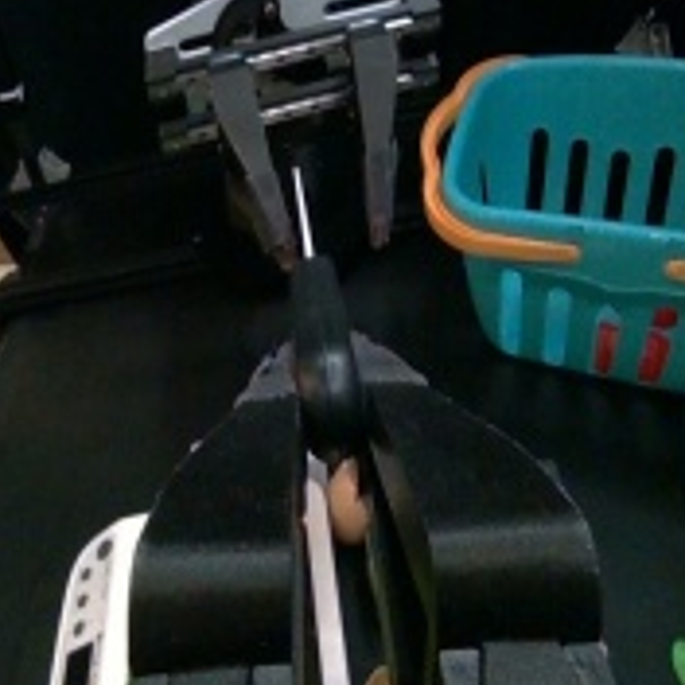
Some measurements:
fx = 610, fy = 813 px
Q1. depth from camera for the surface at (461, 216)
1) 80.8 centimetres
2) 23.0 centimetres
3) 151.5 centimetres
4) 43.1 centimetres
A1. 4) 43.1 centimetres

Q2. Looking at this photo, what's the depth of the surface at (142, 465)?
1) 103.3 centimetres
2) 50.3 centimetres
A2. 2) 50.3 centimetres

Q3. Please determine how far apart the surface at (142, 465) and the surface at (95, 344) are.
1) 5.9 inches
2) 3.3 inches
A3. 1) 5.9 inches

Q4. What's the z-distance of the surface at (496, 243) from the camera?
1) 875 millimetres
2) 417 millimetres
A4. 2) 417 millimetres

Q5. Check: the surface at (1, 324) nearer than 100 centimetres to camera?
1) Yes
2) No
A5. 1) Yes

